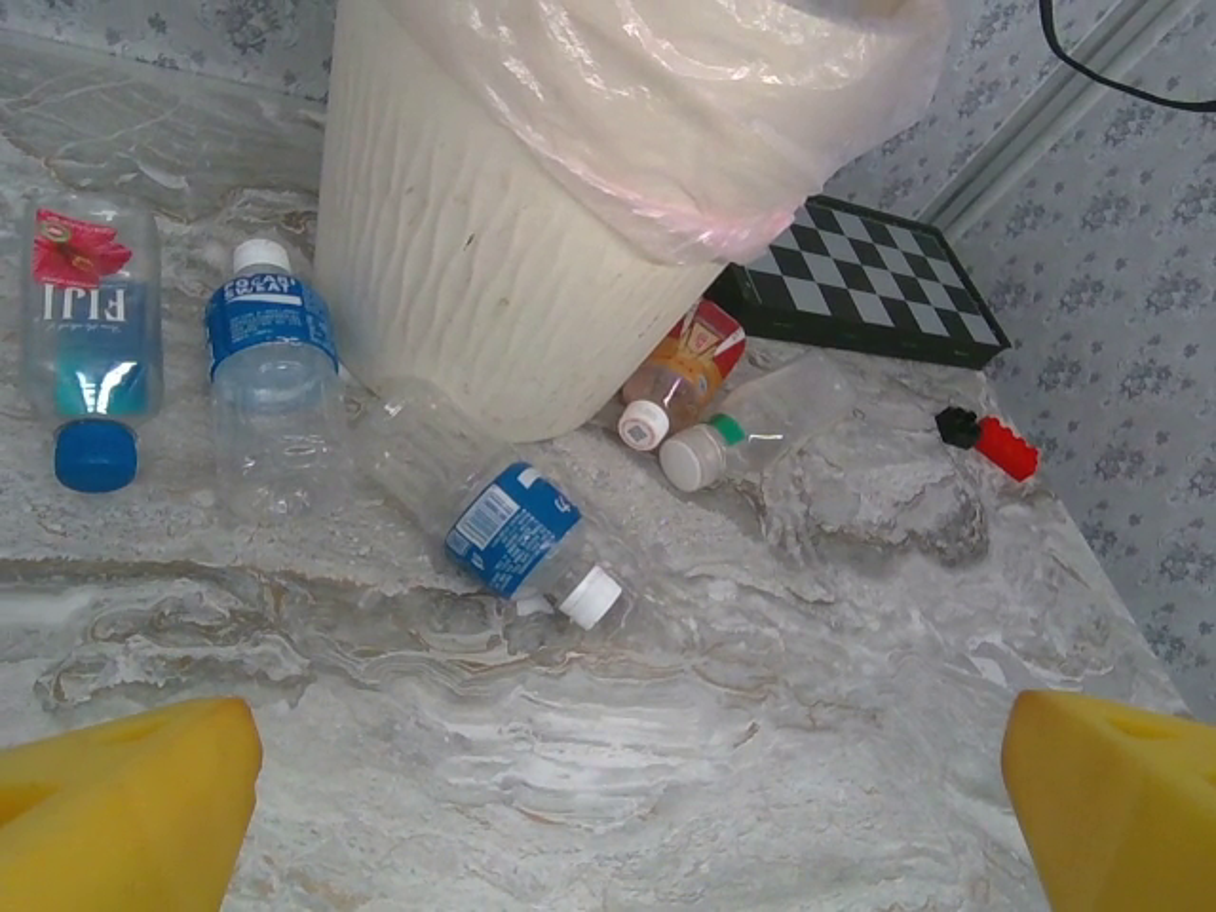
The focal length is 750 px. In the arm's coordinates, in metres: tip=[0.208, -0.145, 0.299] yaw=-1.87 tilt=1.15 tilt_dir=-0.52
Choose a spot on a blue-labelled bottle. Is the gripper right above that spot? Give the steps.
Blue-labelled bottle: pixel (90, 261)
Going straight down, the gripper lands: below the picture
Offset right in the picture ≈ -0.179 m
Offset up in the picture ≈ 0.265 m
Picture right, in the arm's axes = (cos(yaw), sin(yaw)) = (cos(-1.87), sin(-1.87)) = (-0.295, -0.956)
Picture up, in the arm's axes = (-sin(yaw), cos(yaw)) = (0.956, -0.295)
Move = offset right × picture right + offset up × picture up = -0.179 × (-0.295, -0.956) + 0.265 × (0.956, -0.295) = (0.306, 0.093) m
Goal = tip + move = (0.208, -0.145) + (0.306, 0.093) = (0.514, -0.052) m
Distance to move = √(0.306² + 0.093²) = 0.320 m
Lined up (within 0.02 m)? 0.320 ≥ 0.02, so no
